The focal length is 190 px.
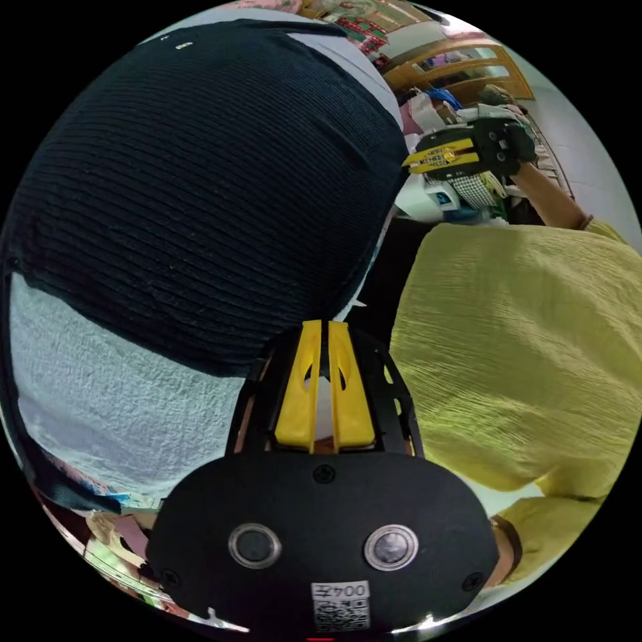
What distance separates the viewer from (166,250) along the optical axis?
120mm

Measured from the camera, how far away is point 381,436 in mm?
60

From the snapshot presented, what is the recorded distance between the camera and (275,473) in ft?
0.148

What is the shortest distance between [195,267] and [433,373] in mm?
274

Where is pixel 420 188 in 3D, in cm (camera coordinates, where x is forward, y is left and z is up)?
(88.4, -60.4, 85.7)

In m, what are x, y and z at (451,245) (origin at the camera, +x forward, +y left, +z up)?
(0.217, -0.182, 0.116)

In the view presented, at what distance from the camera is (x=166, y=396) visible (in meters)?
0.145

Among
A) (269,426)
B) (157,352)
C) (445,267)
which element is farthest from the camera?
(445,267)

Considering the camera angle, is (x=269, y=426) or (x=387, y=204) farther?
(x=387, y=204)

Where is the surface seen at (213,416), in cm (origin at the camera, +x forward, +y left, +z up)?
(17.5, 12.3, -10.0)

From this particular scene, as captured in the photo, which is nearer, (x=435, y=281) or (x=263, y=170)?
(x=263, y=170)

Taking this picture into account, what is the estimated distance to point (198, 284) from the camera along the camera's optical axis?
0.143m

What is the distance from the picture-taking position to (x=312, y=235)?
0.193 metres

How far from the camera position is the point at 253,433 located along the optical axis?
6.0 cm

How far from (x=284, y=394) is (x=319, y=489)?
4.1 cm

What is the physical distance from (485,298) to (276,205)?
246 mm

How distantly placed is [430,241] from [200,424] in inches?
15.61

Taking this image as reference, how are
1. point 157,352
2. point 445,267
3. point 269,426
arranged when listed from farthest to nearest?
point 445,267
point 157,352
point 269,426

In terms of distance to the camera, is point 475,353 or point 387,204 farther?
point 387,204

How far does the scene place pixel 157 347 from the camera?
12.7 centimetres

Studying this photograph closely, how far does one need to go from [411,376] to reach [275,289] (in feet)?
0.638

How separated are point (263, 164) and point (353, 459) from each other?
9.49 inches

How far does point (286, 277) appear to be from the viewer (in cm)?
18.7
